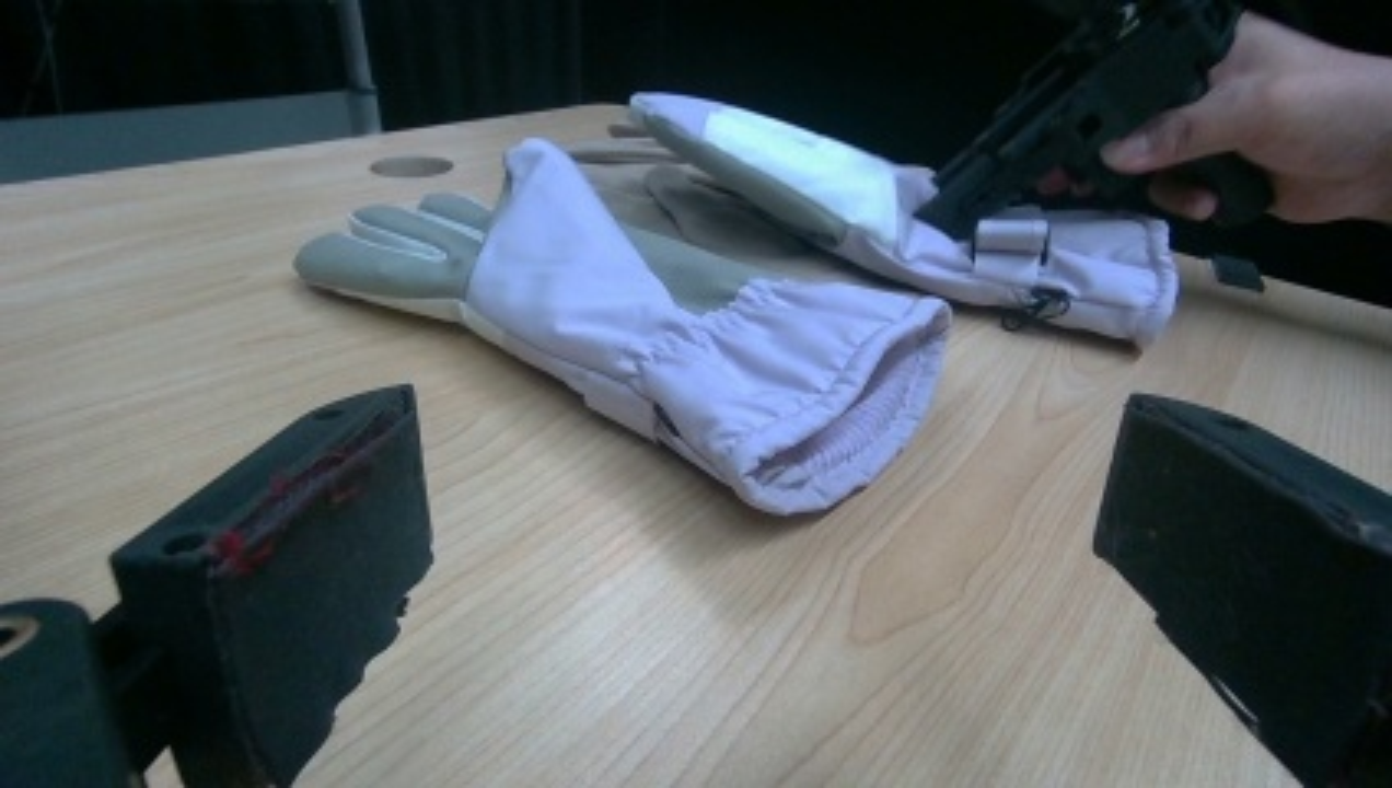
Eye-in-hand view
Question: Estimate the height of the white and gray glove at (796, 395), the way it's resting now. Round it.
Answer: The white and gray glove at (796, 395) rises 5 centimetres from the tabletop.

